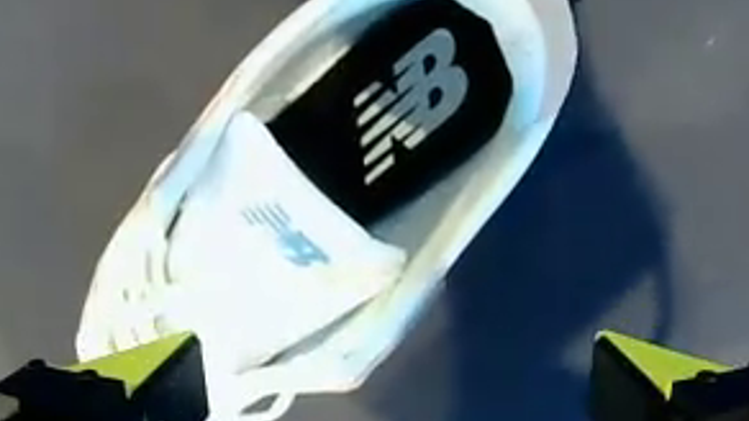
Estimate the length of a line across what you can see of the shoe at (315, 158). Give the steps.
Real span: about 8.7 cm
Edge pixels: (221, 90), (455, 260)
Span in the image = sqrt((455 - 221)^2 + (260 - 90)^2) = 289 px
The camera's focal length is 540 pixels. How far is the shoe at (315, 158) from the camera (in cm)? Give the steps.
Depth = focal length * real span / span in the image = 540 * 8.7 / 289 = 16.3 cm
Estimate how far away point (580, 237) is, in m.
0.246
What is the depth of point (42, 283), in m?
0.268
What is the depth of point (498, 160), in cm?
15.9
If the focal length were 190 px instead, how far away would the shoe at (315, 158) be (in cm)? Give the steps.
Depth = focal length * real span / span in the image = 190 * 8.7 / 289 = 5.7 cm
